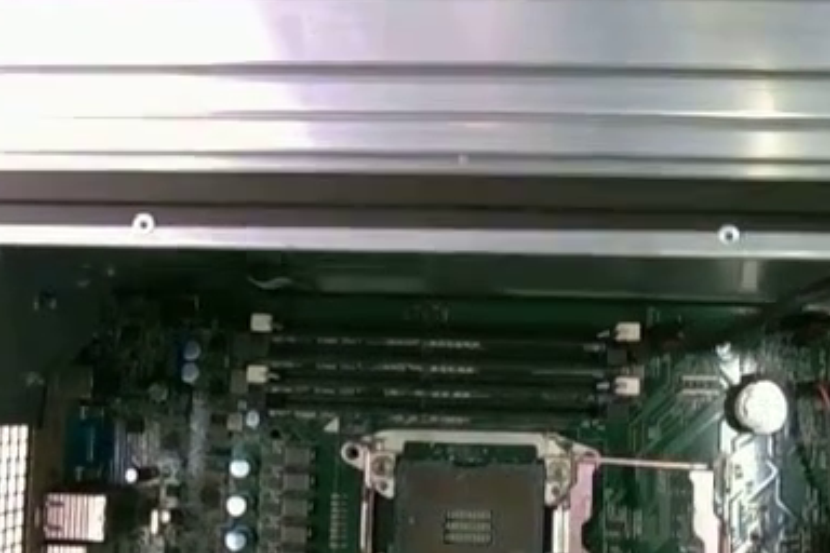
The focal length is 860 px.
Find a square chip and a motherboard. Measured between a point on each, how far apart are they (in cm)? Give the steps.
Square chip: at (470, 521), depth ≈ 33.8 cm
Motherboard: at (316, 482), depth ≈ 34.3 cm
Offset across the image ≈ 6.3 cm
Depth offset = 34.3 − 33.8 = 0.5 cm
Distance = √(offset across the image² + depth offset²) = √(6.3² + 0.5²) = 6.3 cm
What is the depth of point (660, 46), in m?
0.371
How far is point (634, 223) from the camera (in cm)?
19.7
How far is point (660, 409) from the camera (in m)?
0.339
